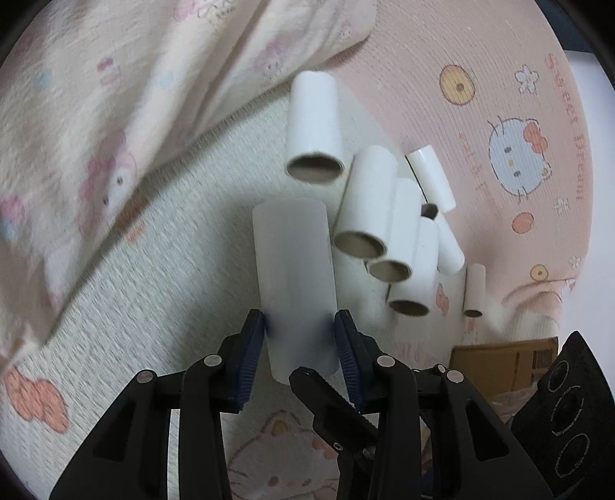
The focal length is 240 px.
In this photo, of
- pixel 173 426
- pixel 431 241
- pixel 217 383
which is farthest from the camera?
pixel 431 241

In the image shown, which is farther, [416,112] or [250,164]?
[416,112]

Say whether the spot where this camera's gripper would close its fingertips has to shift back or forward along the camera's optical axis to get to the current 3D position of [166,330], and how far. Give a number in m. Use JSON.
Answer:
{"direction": "back", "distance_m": 0.022}

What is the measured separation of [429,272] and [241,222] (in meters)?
0.178

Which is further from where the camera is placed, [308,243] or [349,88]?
[349,88]

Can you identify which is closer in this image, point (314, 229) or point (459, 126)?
point (314, 229)

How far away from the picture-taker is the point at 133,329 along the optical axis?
3.82 inches

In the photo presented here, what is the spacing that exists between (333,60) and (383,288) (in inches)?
10.93

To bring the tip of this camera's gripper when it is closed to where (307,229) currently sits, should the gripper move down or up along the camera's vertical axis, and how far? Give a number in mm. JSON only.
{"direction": "up", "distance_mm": 48}

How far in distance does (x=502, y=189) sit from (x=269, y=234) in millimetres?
489

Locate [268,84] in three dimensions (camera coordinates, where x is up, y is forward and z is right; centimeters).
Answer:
(12.7, 14.0, -2.7)

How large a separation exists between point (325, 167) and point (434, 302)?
240mm

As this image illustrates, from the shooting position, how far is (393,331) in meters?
0.221

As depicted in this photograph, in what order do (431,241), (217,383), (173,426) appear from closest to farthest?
(217,383), (173,426), (431,241)

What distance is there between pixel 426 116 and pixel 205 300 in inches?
14.70

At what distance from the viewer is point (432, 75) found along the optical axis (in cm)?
23.3

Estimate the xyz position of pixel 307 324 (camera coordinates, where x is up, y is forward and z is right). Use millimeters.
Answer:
(-33, 113, 1)

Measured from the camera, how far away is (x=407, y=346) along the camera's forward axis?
235mm

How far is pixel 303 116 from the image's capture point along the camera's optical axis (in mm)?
152

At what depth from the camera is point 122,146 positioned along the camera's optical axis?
73 millimetres

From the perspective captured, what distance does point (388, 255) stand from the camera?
0.179 metres

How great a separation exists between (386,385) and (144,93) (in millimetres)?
150

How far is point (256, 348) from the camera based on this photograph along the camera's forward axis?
0.314 feet

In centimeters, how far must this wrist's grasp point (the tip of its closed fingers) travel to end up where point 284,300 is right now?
2.3

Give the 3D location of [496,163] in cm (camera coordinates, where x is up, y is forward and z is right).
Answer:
(17.3, 30.9, 36.0)

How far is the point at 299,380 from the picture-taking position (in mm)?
104

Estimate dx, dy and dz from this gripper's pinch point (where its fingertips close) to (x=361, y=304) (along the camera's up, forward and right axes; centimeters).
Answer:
(-0.7, 6.8, 5.0)
